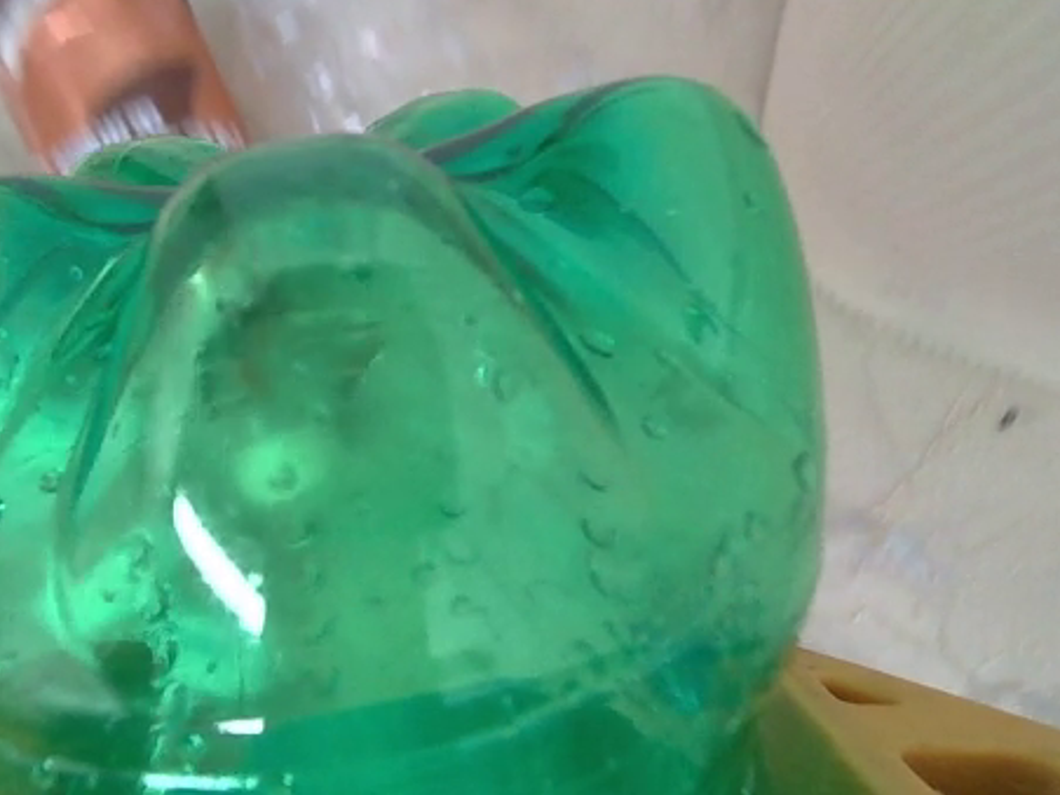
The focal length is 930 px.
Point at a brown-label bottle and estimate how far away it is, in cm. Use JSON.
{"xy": [104, 55], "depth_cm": 23.8}
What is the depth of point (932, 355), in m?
0.290
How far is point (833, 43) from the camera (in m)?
0.300
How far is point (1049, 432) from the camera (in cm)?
28.7
